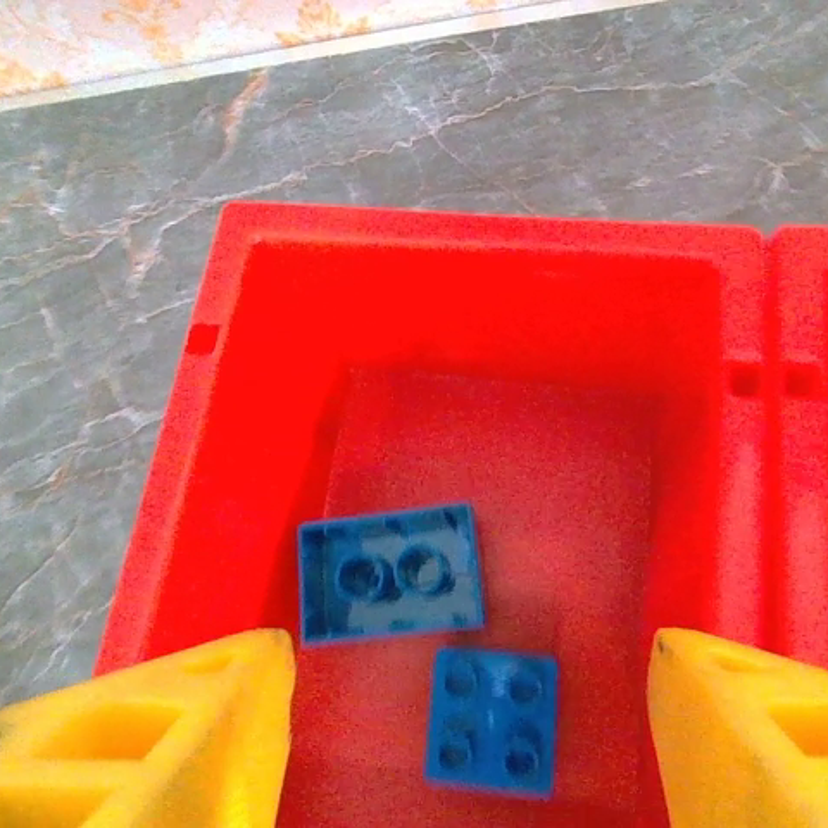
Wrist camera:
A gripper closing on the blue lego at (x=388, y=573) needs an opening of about 3.1 cm.
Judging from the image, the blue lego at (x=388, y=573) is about 4.7 cm long.
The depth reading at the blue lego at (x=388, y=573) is 17.9 cm.
